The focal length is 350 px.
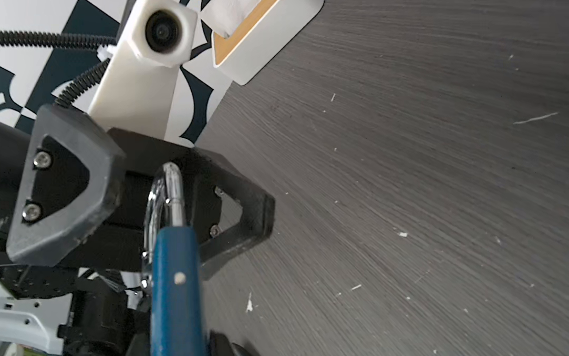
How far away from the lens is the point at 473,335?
28.2 cm

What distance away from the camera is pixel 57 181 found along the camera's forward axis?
0.434ft

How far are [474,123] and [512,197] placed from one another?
0.06 m

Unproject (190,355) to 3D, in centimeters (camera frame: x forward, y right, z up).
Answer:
(7.3, -2.0, -3.4)

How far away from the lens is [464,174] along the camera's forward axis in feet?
1.06

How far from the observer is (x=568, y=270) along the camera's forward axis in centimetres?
26.7

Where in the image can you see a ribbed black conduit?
(3,37)

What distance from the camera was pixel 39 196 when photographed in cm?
12.8

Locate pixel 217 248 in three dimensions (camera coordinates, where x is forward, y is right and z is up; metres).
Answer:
(0.159, -0.031, -0.030)

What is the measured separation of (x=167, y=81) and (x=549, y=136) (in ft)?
0.85

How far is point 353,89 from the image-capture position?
1.414 ft

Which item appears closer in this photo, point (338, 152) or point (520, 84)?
point (520, 84)

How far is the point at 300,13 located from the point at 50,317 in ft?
1.62

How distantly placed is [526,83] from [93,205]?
0.33m

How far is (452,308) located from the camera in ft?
0.97

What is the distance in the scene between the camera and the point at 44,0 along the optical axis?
1.541 feet

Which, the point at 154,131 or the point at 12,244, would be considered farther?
the point at 154,131

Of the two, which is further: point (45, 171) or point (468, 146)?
point (468, 146)
